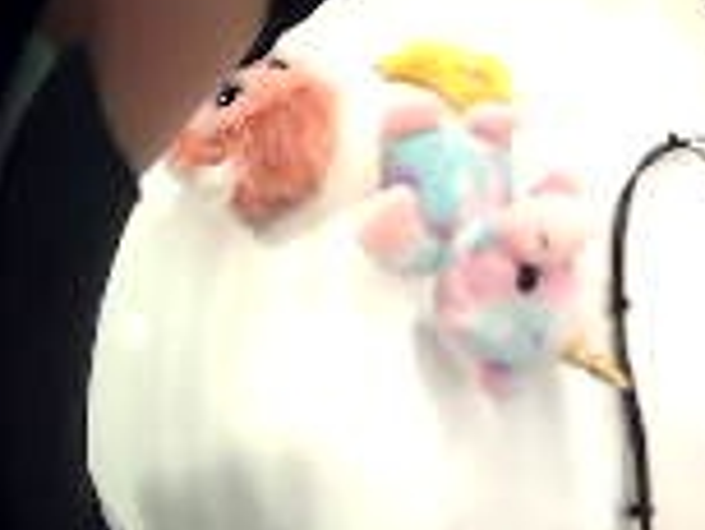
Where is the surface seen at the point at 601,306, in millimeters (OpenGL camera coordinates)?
(144, -25, -170)

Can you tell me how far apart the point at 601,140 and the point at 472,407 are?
22.3 centimetres

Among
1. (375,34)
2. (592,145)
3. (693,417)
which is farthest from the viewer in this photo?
(375,34)

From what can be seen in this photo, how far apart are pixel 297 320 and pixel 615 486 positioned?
0.215 metres

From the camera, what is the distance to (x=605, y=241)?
0.184m

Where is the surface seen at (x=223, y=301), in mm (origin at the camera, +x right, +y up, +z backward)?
(-93, -24, -258)

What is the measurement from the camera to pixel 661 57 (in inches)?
9.35

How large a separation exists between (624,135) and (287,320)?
286mm

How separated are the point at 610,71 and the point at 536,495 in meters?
0.362

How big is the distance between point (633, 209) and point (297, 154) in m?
0.238

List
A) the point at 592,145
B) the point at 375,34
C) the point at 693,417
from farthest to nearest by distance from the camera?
1. the point at 375,34
2. the point at 592,145
3. the point at 693,417

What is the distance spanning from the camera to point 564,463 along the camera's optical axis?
14.6 cm

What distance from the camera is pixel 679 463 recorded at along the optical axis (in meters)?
0.118

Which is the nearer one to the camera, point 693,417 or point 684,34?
point 693,417

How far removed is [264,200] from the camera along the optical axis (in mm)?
260

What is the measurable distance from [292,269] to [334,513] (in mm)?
152

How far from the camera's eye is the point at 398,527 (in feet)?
0.543

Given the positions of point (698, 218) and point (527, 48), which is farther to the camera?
point (527, 48)

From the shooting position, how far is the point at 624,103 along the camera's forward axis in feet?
0.733

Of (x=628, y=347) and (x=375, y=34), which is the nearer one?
(x=628, y=347)

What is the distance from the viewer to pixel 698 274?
6.03 inches

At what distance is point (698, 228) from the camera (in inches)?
6.48

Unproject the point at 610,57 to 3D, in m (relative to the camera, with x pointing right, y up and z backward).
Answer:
(0.227, 0.220, -0.250)
